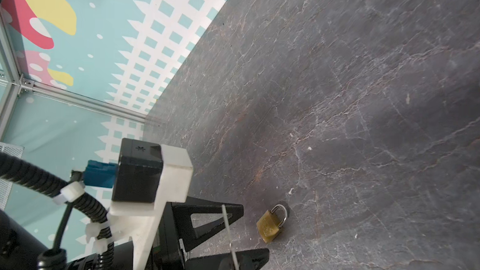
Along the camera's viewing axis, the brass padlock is twenty-two centimetres out.
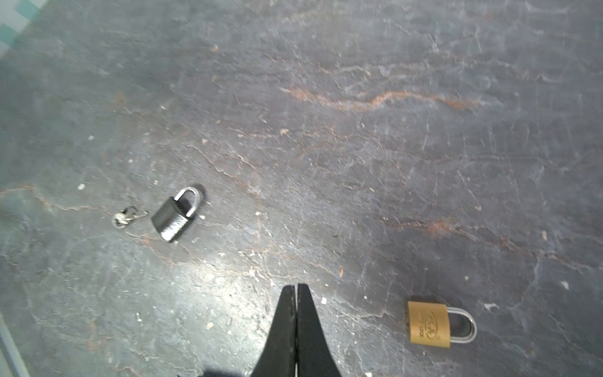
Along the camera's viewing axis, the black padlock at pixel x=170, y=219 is twenty centimetres out.
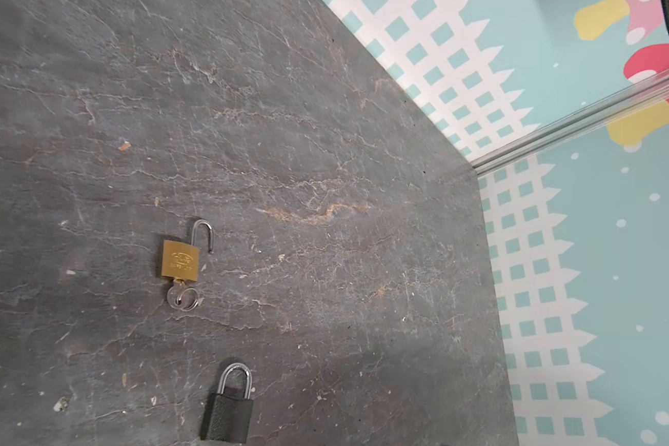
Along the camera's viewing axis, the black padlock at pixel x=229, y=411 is twenty-four centimetres out.
